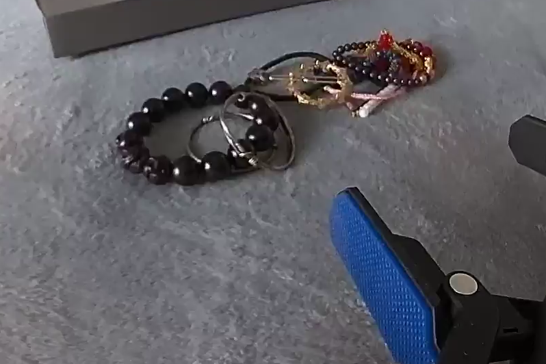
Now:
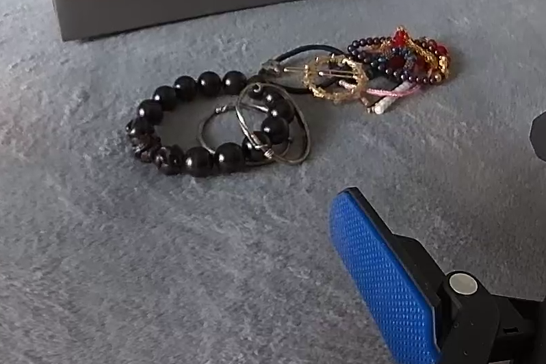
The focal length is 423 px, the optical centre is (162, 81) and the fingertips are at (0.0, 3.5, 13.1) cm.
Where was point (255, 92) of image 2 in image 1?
[240, 101]
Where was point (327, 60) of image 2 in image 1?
[312, 67]
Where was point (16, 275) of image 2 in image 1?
[13, 283]
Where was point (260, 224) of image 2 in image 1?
[245, 229]
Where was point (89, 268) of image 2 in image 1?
[81, 275]
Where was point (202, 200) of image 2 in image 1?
[189, 207]
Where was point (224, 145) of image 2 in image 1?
[210, 154]
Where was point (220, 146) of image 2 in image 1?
[206, 155]
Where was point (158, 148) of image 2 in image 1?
[146, 159]
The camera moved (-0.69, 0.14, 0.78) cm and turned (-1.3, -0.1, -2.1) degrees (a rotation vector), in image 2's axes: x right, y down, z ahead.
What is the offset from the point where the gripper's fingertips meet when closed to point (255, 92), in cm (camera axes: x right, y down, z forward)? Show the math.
Match in image 1: (240, 101)
Lens distortion: small
Without the rotation = (240, 101) rotated by (1.3, 0.1, 2.1) degrees = (240, 94)
Parallax in x = 240 - 255 = -15 px
Pixels from centre = 240 - 162 = 78 px
Depth = (focal length * move right - pixels from centre * move ahead) / parallax = (423 * (-0.69) - 78 * 0.78) / (-15) = (-291.87 - 60.84) / (-15) = -352.71 / (-15) = 23.5 cm
Right of the camera = (x - centre x) * depth / focal length = (255 - 162) * 23.5 / 423 = 5.2 cm
Down from the camera = (y - centre y) * depth / focal length = (92 - 81) * 23.5 / 423 = 0.6 cm
From the fingertips = (right, down, depth) - fingertips = (5.2, 0.6, 23.5) - (0.0, 3.5, 13.1) = (5.2, -2.9, 10.4) cm
Is that point where the fingertips would close? no
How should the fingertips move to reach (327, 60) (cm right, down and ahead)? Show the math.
Match in image 1: (312, 67)
Lens distortion: too large to triangulate
Depth ≈ 25.4 cm
Right of the camera ≈ 10.5 cm
Down from the camera ≈ -1.3 cm
From the fingertips = (right, down, depth) - fingertips = (10.5, -1.3, 25.4) - (0.0, 3.5, 13.1) = (10.5, -4.8, 12.3) cm
Is that point where the fingertips would close? no
